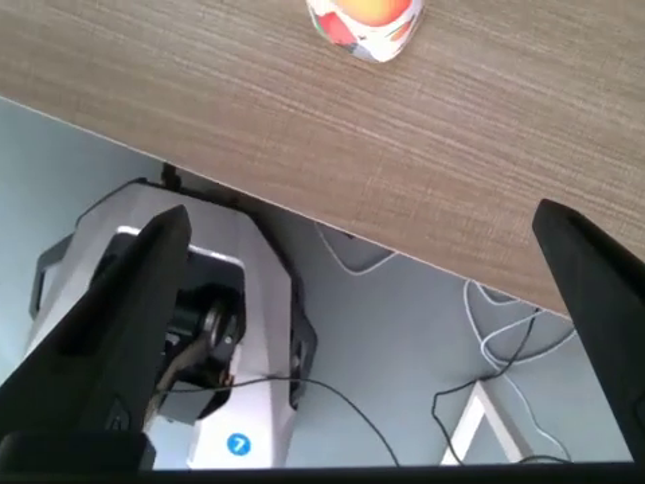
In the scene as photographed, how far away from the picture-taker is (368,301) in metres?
1.043

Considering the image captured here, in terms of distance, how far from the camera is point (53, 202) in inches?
41.10

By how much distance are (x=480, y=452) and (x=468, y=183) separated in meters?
0.986

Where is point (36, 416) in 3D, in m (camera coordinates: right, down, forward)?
(-0.043, 0.026, 0.065)

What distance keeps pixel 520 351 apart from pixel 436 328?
194 mm

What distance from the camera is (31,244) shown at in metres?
1.061

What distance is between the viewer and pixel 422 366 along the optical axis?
3.414ft

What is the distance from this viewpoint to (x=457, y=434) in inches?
41.05

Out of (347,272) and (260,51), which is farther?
(347,272)

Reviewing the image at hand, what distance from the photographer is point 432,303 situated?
3.349ft

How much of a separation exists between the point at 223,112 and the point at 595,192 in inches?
9.09

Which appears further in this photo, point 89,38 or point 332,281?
point 332,281

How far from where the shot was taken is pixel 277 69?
26.5 cm

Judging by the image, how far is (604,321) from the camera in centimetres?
9.3

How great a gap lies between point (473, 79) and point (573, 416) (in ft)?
3.308

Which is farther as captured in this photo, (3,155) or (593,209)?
(3,155)

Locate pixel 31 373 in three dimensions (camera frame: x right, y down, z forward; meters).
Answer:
(-0.047, 0.021, 0.071)

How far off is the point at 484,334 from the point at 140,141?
0.914 m

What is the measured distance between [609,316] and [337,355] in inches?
39.80

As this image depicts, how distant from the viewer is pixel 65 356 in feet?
0.243

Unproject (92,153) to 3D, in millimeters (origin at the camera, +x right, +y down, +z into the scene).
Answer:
(-538, -206, 1021)
